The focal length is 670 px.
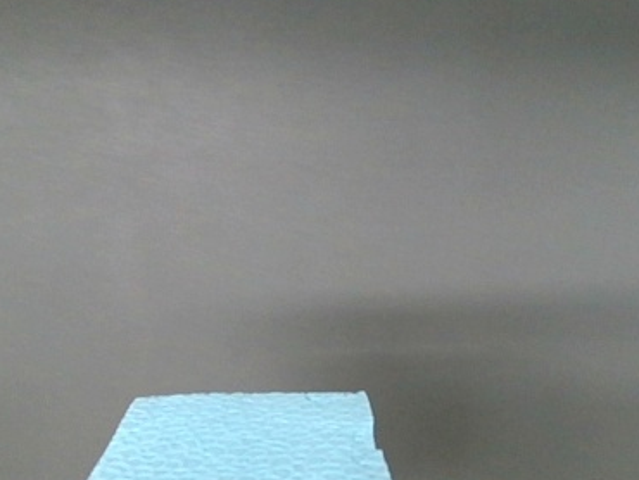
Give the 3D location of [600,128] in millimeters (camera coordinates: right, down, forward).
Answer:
(162, -63, 401)

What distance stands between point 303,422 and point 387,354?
0.259 metres

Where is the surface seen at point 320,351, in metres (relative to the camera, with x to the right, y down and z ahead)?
(0.000, 0.068, 0.400)

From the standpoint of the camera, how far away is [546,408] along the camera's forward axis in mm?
408

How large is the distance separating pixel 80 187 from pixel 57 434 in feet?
0.496

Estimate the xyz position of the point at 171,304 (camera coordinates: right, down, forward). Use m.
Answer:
(-0.088, 0.039, 0.394)

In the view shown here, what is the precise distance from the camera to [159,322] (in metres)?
0.394

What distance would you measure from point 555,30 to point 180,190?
231 mm

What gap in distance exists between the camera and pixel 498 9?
0.394 meters

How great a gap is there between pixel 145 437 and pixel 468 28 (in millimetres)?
325

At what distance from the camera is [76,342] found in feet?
1.288

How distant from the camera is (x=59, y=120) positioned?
0.386m

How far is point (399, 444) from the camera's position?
40.5 centimetres

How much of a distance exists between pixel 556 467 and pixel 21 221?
35.8 centimetres

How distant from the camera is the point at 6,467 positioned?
0.394 metres

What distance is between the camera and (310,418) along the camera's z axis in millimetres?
150

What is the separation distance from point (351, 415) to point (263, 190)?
0.253 metres

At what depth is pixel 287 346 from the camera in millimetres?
399
